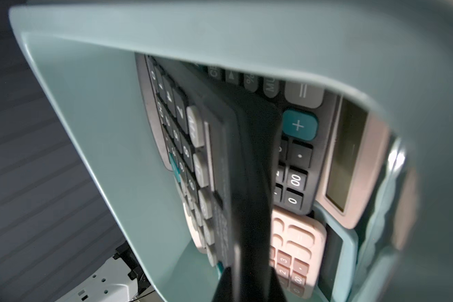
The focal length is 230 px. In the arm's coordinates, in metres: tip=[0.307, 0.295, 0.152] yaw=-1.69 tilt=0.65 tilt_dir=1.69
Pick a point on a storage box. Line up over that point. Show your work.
Storage box: at (92, 118)
Where the gripper would land: (336, 160)
Error right in the picture ≈ -0.154 m
Error up in the picture ≈ 0.017 m
Picture right, in the arm's axes = (cos(yaw), sin(yaw)) = (cos(-1.69), sin(-1.69)) = (-0.119, -0.993)
Picture up, in the arm's axes = (-sin(yaw), cos(yaw)) = (0.993, -0.119)
Move = error right · picture right + error up · picture up = -0.154 · (-0.119, -0.993) + 0.017 · (0.993, -0.119) = (0.035, 0.151) m
Target = tip + move = (0.307, 0.295) + (0.035, 0.151) = (0.342, 0.446) m
Length of the move = √(0.035² + 0.151²) = 0.155 m
Lined up to begin with (within 0.02 m)? 0.155 ≥ 0.02, so no
